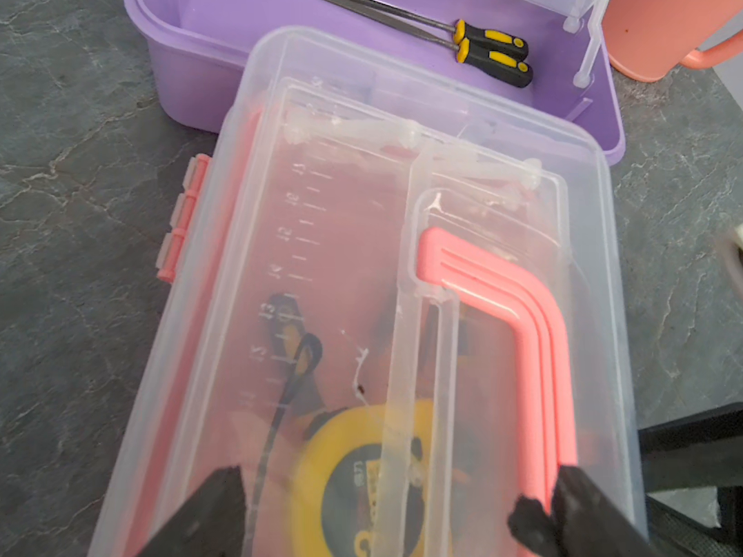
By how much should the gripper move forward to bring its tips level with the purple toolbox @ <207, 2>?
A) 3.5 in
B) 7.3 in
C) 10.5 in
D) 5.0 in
C
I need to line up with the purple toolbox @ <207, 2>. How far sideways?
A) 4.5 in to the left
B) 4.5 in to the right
A
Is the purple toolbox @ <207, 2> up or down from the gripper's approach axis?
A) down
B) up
B
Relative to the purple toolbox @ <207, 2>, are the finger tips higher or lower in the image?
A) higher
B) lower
B
